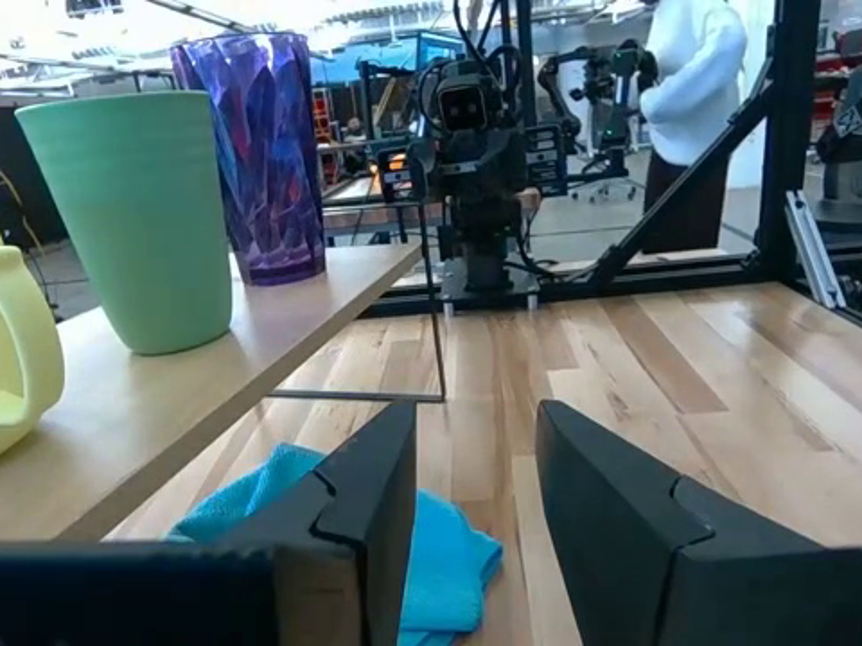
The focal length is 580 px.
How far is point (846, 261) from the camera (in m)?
0.70
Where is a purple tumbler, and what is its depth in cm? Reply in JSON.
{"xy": [246, 69], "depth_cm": 36.6}
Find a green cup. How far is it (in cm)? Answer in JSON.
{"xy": [124, 146], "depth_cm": 25.4}
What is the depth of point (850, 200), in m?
2.56
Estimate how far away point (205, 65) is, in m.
0.36
